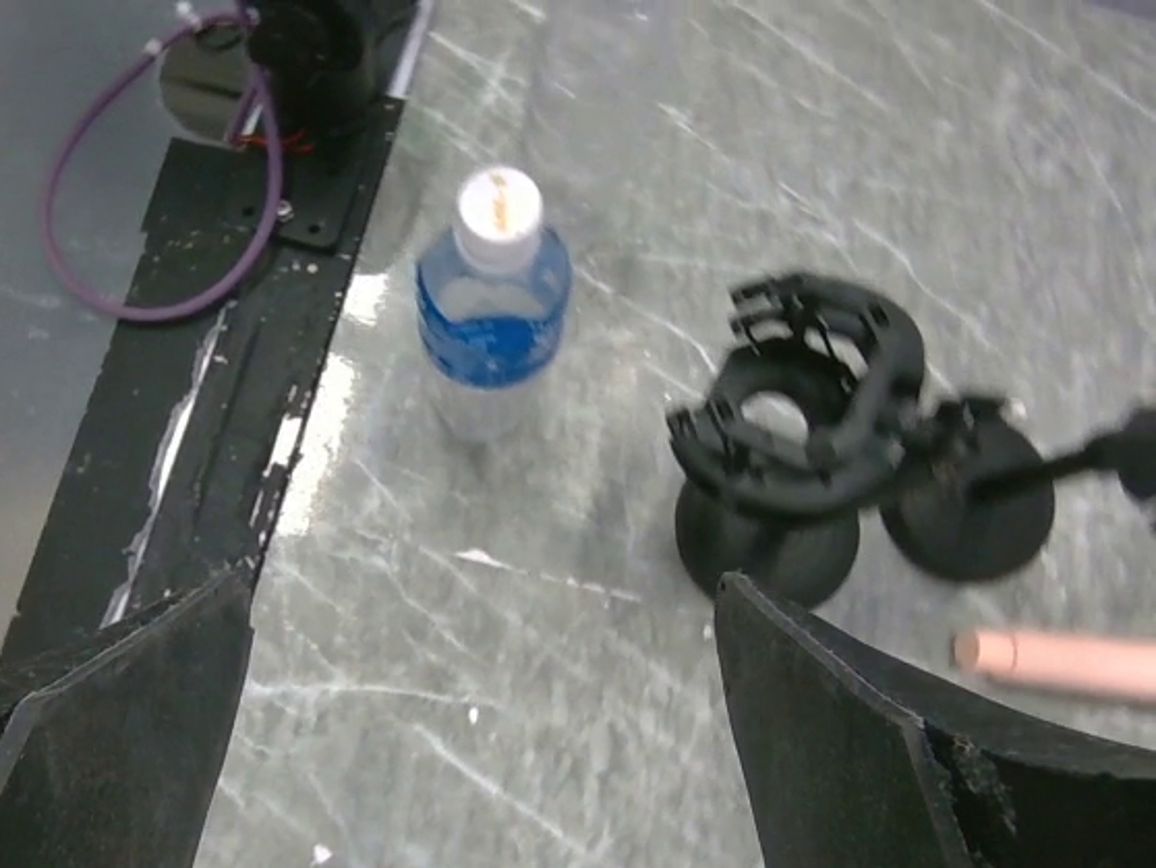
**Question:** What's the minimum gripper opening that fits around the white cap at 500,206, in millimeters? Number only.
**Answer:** 29

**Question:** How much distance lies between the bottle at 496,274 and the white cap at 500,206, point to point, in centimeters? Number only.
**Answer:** 2.4

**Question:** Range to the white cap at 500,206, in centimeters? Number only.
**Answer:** 27.9

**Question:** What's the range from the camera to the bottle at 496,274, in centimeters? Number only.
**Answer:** 29.3

